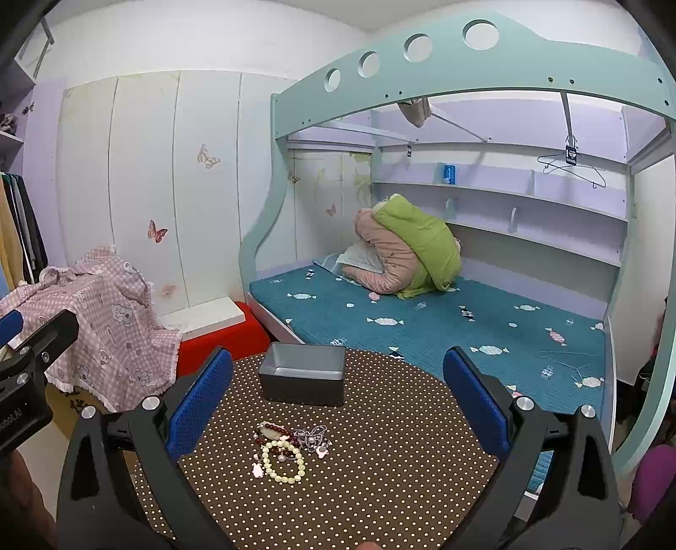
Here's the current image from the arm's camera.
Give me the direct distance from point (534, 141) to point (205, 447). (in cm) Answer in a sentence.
The straight-line distance between point (534, 141) and point (205, 447) is 186.0cm.

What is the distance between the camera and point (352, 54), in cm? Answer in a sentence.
Along the camera's viewing axis, point (352, 54) is 80.2cm out.

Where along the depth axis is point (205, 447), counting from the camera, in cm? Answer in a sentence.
The camera sees point (205, 447) at a depth of 30.6cm.

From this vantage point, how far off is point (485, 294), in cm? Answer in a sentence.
Point (485, 294) has a depth from the camera of 141.8cm.

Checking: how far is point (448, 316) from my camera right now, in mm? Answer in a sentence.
Relative to the camera, point (448, 316) sits at a depth of 1225mm.

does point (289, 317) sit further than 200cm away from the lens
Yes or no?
No.

